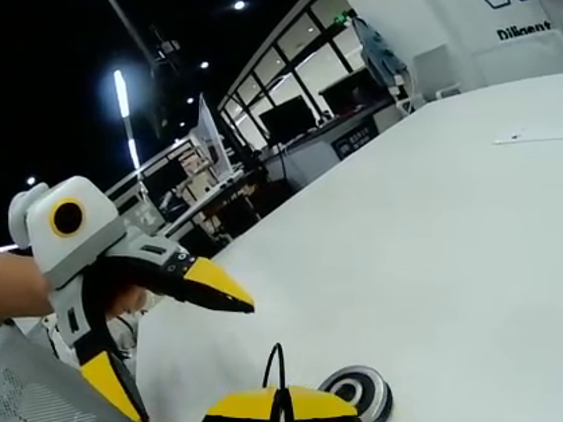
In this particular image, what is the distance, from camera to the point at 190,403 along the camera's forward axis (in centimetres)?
19.9

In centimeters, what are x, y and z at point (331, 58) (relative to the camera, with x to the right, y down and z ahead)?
(65.7, -204.4, 335.4)

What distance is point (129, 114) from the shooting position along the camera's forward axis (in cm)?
339.0

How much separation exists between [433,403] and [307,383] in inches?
3.48

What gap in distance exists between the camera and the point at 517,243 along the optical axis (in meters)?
0.158

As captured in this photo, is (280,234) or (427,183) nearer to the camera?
(427,183)

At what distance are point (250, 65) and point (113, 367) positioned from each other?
4897 mm

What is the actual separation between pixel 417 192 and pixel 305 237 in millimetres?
171

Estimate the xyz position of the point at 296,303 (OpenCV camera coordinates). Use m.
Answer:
(0.015, 0.090, 0.267)

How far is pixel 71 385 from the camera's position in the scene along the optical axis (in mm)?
204

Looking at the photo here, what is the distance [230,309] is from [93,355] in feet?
0.294

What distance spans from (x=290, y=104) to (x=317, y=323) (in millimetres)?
2679

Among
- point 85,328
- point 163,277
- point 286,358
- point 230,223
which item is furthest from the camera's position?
point 230,223

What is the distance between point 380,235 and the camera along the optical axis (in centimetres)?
29.3

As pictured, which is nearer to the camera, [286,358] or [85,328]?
[85,328]

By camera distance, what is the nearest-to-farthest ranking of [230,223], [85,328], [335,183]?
[85,328] → [335,183] → [230,223]

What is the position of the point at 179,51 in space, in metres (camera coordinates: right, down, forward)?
(-0.315, -0.522, 0.767)

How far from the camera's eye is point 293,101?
2.657 m

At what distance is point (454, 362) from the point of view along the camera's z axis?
11.7cm

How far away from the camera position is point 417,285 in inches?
7.59

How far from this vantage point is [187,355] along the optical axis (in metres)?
0.282

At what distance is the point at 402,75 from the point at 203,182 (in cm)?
308.1

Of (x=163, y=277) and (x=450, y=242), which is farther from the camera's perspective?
(x=450, y=242)
